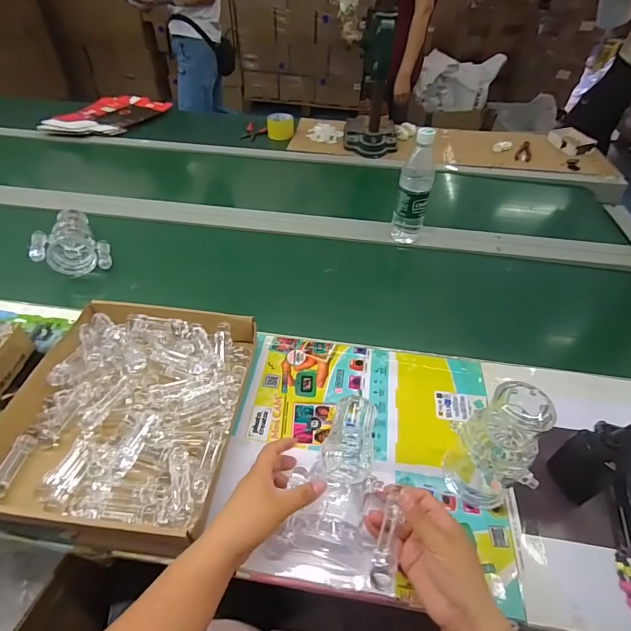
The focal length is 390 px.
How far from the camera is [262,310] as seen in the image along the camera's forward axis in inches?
39.85

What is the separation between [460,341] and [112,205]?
3.195ft

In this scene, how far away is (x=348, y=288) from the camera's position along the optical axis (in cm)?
97.6

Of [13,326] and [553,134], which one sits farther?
[553,134]

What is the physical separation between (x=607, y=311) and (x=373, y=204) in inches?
31.46

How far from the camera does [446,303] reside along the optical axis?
3.272ft

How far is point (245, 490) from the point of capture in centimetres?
38.6

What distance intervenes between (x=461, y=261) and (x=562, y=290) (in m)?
0.30

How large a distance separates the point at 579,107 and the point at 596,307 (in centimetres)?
162.0

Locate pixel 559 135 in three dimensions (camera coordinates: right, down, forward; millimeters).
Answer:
(787, -582, 1248)

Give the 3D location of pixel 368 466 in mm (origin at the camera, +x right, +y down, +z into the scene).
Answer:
(61, 173, 446)

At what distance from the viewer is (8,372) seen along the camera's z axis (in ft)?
1.84

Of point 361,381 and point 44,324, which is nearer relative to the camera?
point 361,381

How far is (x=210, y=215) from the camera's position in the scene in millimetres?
1019

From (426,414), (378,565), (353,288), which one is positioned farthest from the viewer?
(353,288)

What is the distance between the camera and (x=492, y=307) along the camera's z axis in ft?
3.25

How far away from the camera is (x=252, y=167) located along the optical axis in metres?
2.69

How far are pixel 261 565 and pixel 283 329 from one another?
63.8cm

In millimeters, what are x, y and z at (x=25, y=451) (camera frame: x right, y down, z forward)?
(-359, 168, 482)

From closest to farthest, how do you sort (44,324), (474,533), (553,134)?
1. (474,533)
2. (44,324)
3. (553,134)

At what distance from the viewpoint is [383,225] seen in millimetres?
897

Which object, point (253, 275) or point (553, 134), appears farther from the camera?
point (553, 134)

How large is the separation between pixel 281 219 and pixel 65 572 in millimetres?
799
